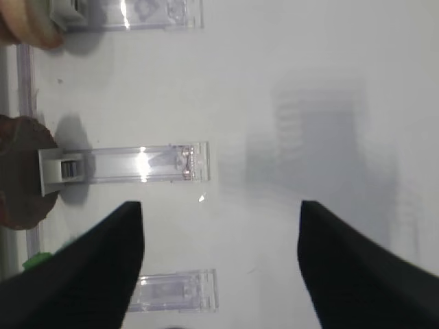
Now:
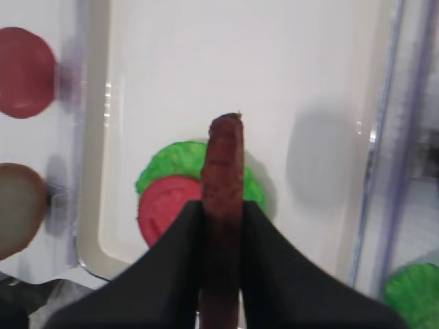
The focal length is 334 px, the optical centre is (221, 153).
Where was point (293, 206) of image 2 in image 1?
out of view
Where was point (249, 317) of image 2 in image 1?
on the gripper
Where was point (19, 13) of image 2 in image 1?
out of view
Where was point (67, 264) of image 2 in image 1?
out of view
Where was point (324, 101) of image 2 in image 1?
out of view
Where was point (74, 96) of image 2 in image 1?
out of view
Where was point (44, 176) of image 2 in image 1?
out of view
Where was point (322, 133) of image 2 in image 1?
out of view
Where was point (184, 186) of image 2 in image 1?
out of view
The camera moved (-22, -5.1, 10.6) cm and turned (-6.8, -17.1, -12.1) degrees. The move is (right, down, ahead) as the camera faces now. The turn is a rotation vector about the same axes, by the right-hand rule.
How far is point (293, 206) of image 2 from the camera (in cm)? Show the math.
Same point in image 1: out of view, so can't triangulate
Depth by eye ≈ 28.7 cm
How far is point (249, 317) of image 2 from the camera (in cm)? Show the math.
Same point in image 1: it moves with the camera, so can't triangulate
Depth by eye ≈ 9.5 cm
